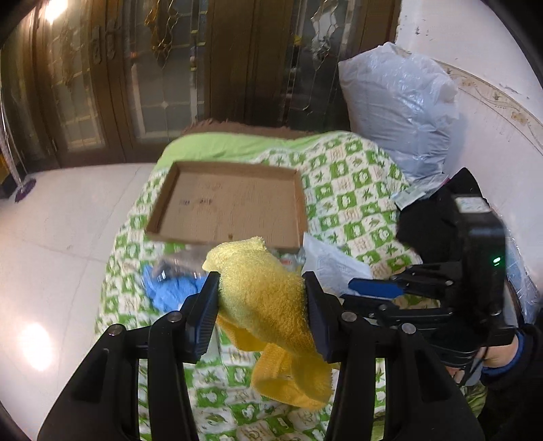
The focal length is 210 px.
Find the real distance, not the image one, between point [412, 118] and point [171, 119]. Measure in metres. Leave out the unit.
1.16
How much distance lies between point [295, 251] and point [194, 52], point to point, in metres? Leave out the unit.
1.06
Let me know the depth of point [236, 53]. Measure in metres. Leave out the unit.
0.77
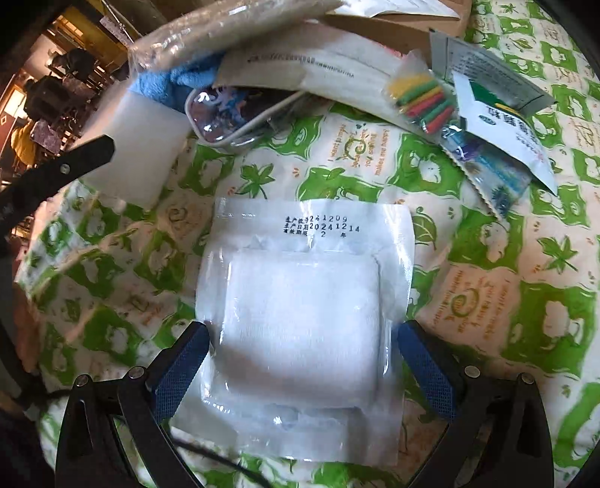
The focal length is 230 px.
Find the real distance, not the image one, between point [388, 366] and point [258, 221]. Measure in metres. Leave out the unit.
0.09
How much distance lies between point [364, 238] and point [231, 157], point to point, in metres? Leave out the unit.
0.08
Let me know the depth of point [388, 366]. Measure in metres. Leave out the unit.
0.09
